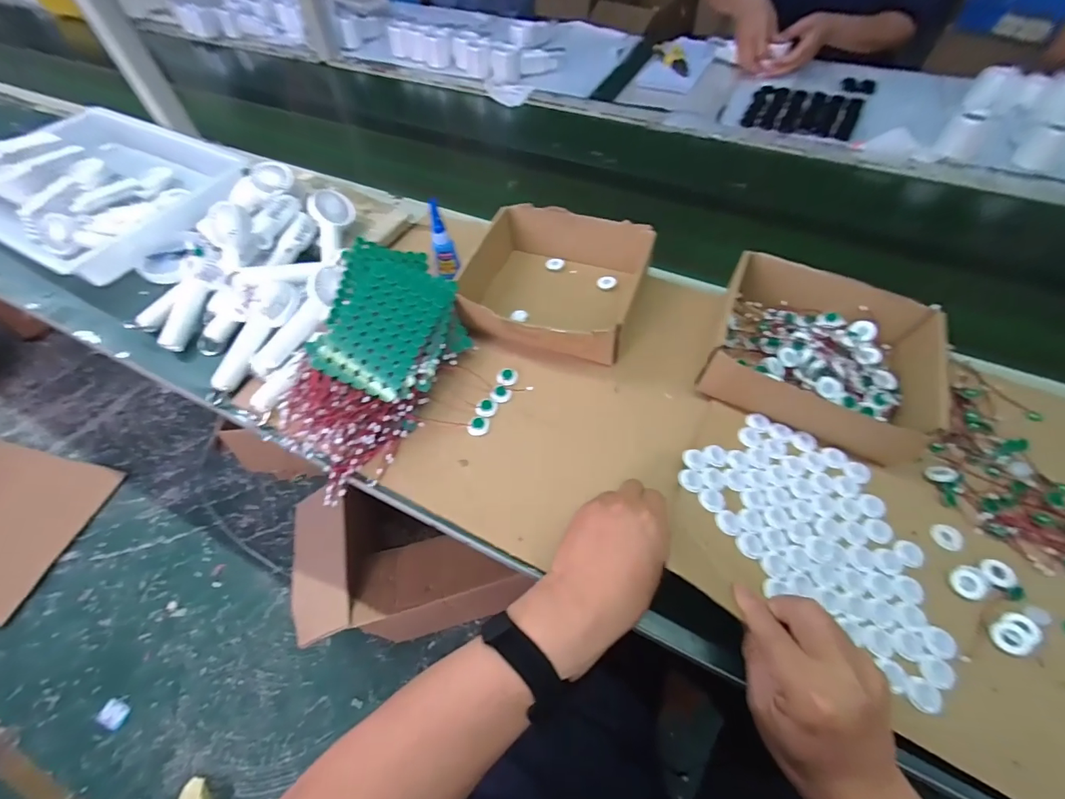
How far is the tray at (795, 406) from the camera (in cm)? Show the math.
Edges: (718, 326), (949, 403)
Physical size ≈ 26.5 cm
Apparent size = √((949 − 718)² + (403 − 326)²) = 243 px
Focal length ≈ 450 px
Distance from the camera = focal length × physical size / apparent size = 450 × 26.5 / 243 = 49.1 cm
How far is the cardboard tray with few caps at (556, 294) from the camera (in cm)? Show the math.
Edges: (464, 264), (634, 298)
Physical size ≈ 21.9 cm
Apparent size = √((634 − 464)² + (298 − 264)²) = 173 px
Distance from the camera = focal length × physical size / apparent size = 450 × 21.9 / 173 = 57.0 cm
